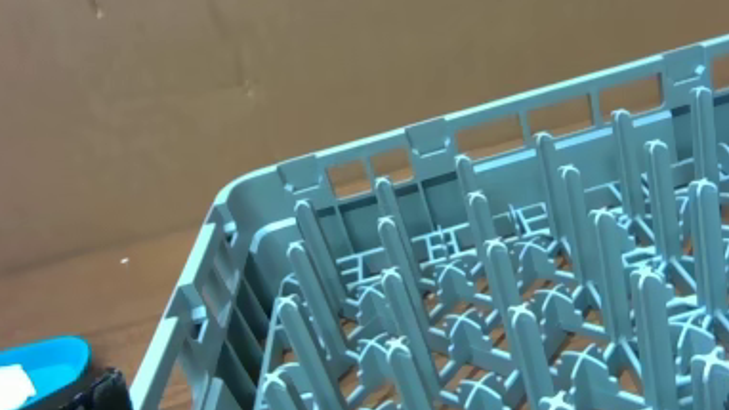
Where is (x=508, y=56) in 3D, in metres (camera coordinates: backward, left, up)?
(-0.569, -0.137, 0.141)

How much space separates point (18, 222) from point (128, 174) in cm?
13.5

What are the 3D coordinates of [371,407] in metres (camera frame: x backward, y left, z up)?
(-0.362, -0.005, -0.116)

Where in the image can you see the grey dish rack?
(584, 275)

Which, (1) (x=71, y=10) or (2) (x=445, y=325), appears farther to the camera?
(1) (x=71, y=10)

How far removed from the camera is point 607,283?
330 mm

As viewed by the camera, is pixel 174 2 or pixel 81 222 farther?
pixel 81 222

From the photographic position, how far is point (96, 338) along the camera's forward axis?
532mm

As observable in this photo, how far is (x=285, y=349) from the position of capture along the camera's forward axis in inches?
16.34

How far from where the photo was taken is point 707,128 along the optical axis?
409mm

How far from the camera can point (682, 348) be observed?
29.4 centimetres

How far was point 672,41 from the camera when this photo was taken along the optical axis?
55.5 cm

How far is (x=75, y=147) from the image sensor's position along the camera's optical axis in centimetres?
63.3

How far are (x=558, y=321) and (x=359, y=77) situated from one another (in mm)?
315

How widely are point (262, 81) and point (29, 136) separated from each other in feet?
0.78

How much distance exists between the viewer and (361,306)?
1.411 feet

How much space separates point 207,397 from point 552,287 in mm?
225

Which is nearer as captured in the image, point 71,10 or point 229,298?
point 229,298
